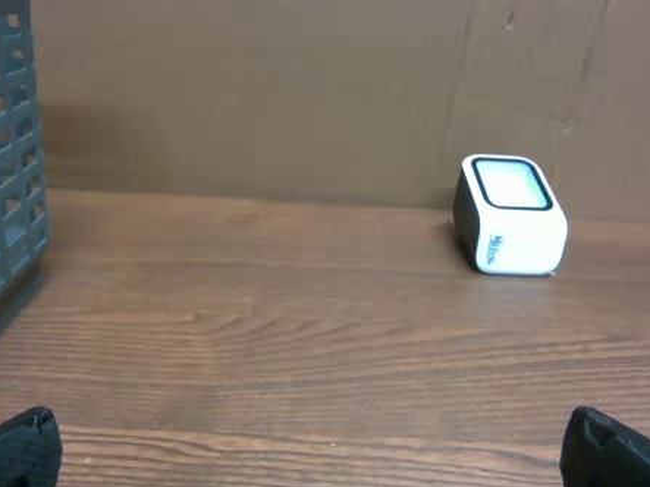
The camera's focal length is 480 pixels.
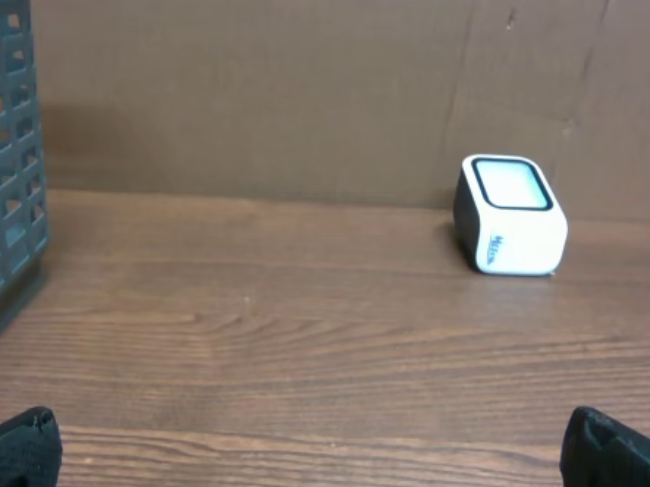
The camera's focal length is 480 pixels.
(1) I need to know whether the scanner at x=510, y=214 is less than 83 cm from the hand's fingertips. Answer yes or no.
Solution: Yes.
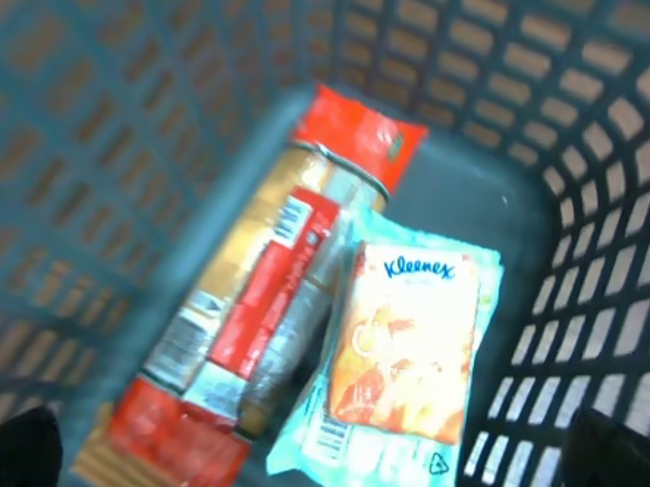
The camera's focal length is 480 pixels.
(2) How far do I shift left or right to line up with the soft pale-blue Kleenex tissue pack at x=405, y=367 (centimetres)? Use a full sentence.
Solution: The horizontal offset in the image from the tool tip to the soft pale-blue Kleenex tissue pack at x=405, y=367 is 4.1 cm to the right.
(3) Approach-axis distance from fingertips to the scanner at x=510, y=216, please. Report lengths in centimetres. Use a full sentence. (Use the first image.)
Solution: Counting only the direction the gripper points, the scanner at x=510, y=216 is ahead of the jaw tips by 36.1 cm.
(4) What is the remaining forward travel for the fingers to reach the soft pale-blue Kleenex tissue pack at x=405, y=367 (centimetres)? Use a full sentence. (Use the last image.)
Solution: Looking down the gripper's axis, the fingertips are behind the soft pale-blue Kleenex tissue pack at x=405, y=367 by 8.0 cm.
